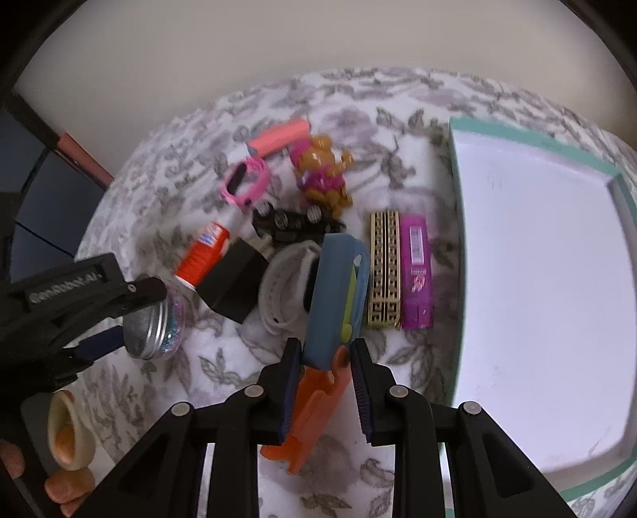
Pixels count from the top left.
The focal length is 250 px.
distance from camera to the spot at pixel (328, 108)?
25.3 centimetres
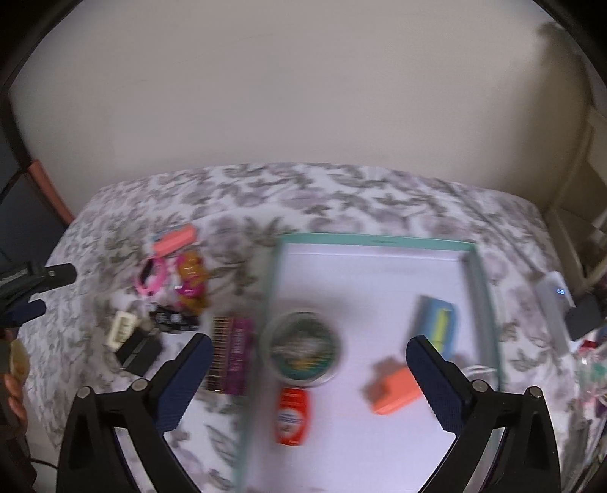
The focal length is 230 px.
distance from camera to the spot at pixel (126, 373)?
21.0 centimetres
